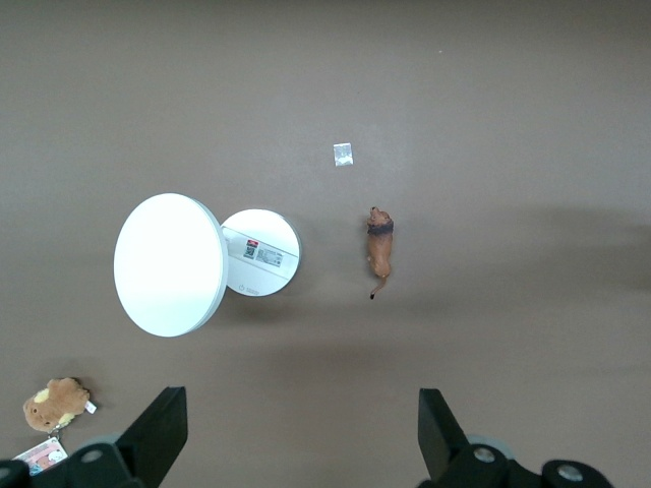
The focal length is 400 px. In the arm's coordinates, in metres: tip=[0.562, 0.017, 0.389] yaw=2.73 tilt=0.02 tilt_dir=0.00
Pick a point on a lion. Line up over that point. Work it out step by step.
Lion: at (380, 253)
Spot straight below the gripper: (326, 266)
Offset right in the image ≈ 0.071 m
Offset up in the image ≈ 0.021 m
Image right, in the arm's axes = (cos(yaw), sin(yaw)) = (cos(2.73), sin(2.73)) = (-0.916, 0.400)
Image up, in the arm's axes = (-sin(yaw), cos(yaw)) = (-0.400, -0.916)
Move = offset right × image right + offset up × image up = 0.071 × (-0.916, 0.400) + 0.021 × (-0.400, -0.916) = (-0.073, 0.009) m
Target = tip + move = (0.562, 0.017) + (-0.073, 0.009) = (0.489, 0.026) m
Distance to move = √((-0.073)² + 0.009²) = 0.074 m
Lined up to begin with (within 0.02 m)? 0.074 ≥ 0.02, so no
